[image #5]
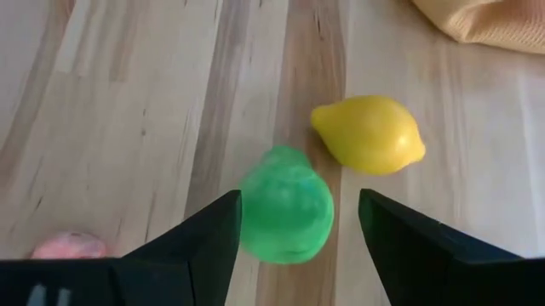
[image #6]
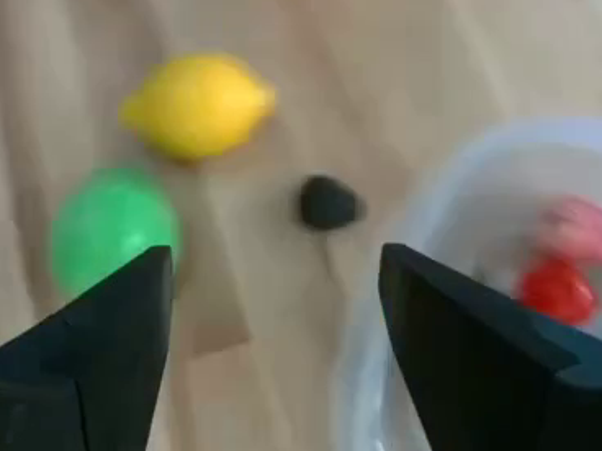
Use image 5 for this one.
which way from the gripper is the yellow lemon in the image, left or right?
right
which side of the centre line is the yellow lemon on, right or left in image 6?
left
